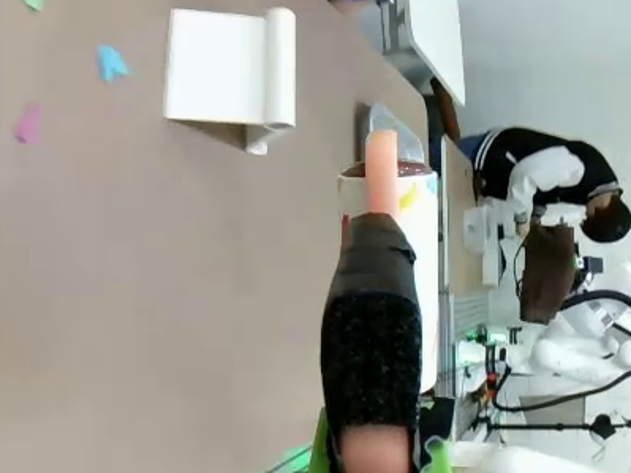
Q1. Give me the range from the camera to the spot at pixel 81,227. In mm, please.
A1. 387 millimetres.

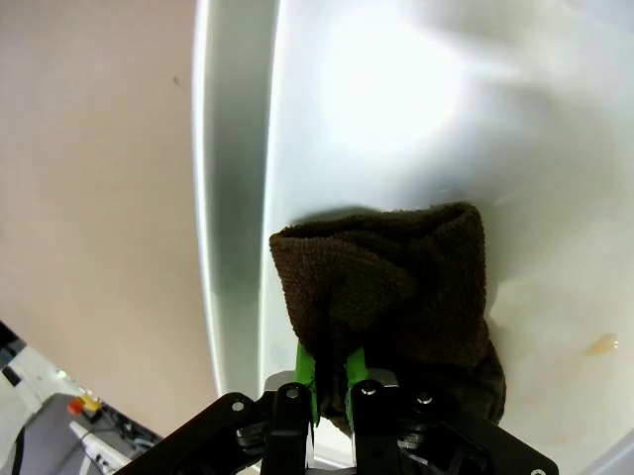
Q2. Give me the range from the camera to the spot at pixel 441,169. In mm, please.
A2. 120 millimetres.

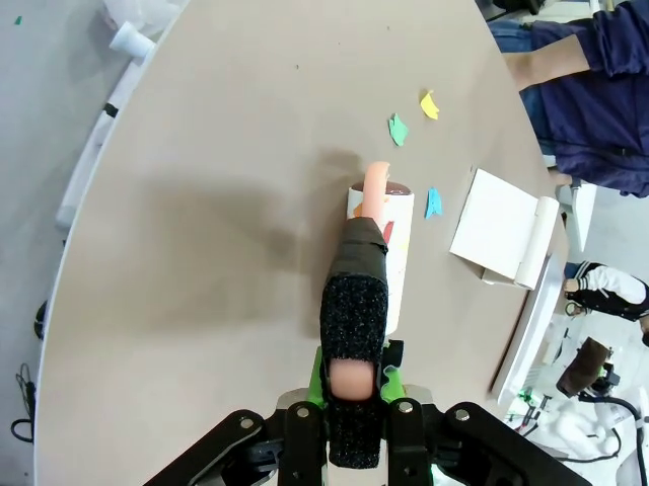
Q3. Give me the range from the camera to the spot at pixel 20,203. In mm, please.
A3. 678 millimetres.

